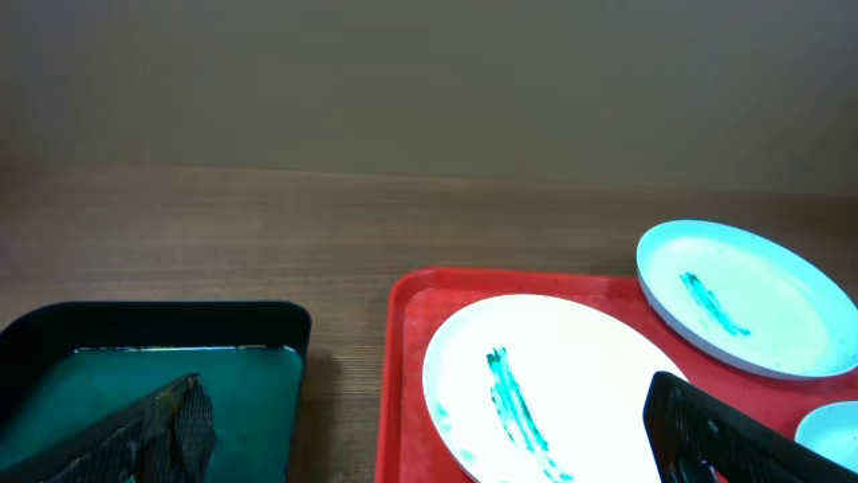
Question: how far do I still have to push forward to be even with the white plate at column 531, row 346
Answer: Estimated 20.3 cm.

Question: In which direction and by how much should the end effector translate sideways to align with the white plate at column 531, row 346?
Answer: It comes to 8.1 cm to the right.

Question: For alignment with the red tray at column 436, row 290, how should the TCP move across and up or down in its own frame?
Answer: It's 0.6 cm to the right and 14.4 cm down in the gripper's frame.

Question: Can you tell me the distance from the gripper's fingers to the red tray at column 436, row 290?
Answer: It's 30.6 cm.

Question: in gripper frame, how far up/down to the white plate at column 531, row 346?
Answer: Shift 15.3 cm down.

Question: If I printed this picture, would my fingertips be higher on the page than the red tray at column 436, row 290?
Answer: No.

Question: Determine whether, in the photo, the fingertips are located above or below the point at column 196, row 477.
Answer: In the photo, the fingertips are above the point at column 196, row 477.

